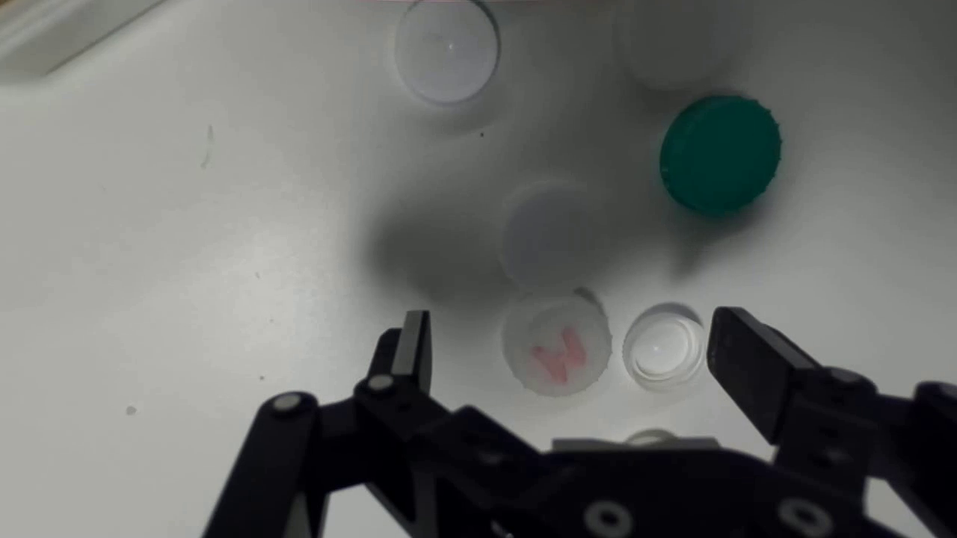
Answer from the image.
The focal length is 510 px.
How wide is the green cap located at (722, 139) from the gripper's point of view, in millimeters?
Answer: 40 millimeters.
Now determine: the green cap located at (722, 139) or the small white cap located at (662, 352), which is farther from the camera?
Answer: The small white cap.
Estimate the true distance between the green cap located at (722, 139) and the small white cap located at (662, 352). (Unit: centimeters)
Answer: 8.2 centimeters.
